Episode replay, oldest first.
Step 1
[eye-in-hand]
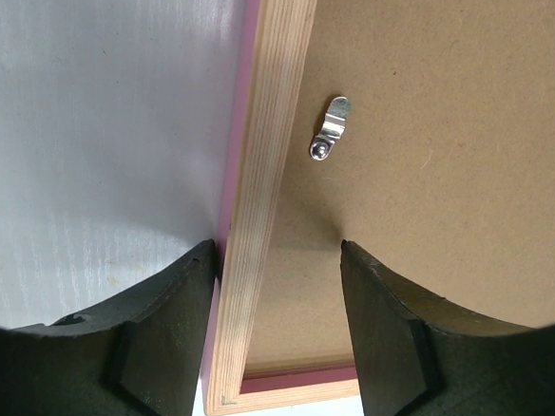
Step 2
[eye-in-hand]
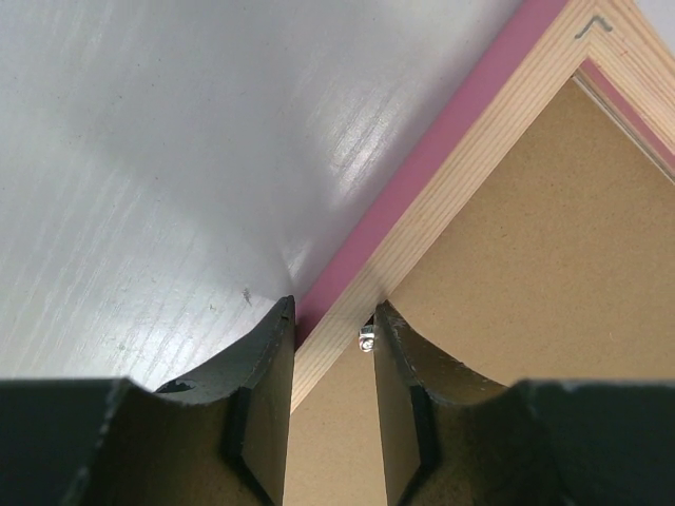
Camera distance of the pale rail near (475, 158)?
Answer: ~123 millimetres
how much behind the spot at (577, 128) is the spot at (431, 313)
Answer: ~27 millimetres
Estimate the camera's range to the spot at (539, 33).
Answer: ~112 millimetres
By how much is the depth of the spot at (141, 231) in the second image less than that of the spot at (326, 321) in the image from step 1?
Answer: 50 millimetres
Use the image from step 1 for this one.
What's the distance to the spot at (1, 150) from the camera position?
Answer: ~109 millimetres
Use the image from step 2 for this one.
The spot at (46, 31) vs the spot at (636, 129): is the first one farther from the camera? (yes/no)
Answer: No
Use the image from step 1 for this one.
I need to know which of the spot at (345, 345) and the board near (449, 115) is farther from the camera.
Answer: The spot at (345, 345)
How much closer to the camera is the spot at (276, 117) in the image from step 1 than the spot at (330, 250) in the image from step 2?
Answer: 27 millimetres
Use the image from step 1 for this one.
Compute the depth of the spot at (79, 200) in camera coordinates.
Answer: ~122 millimetres
